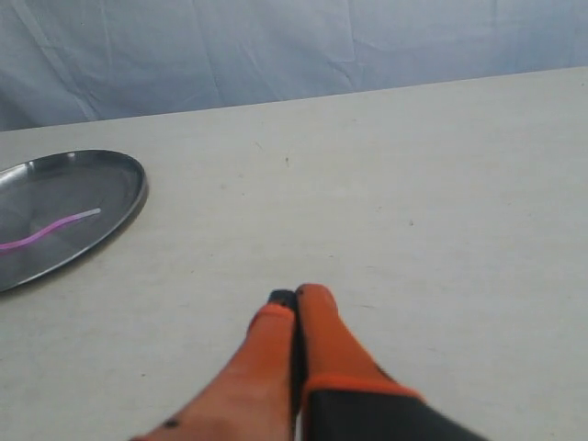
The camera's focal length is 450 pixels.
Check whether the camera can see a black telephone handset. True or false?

false

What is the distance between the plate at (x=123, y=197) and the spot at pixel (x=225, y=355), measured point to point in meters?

0.26 meters

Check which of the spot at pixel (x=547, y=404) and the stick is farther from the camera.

the stick

